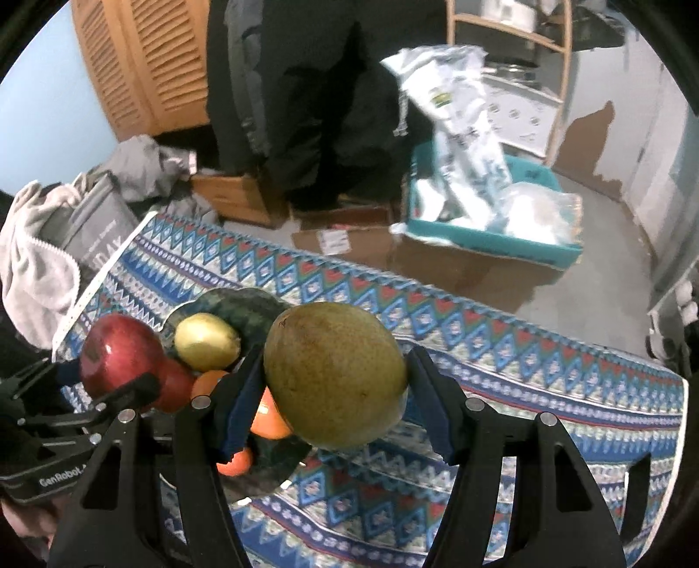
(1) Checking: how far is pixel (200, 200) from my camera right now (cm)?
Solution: Close to 88.5 cm.
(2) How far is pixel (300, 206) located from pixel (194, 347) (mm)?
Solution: Looks like 624 mm.
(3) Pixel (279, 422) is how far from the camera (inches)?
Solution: Looks like 8.4 in.
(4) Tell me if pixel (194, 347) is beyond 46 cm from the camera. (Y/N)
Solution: N
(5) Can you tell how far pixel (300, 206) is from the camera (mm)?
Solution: About 804 mm from the camera.
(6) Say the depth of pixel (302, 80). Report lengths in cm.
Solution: 36.3 cm.
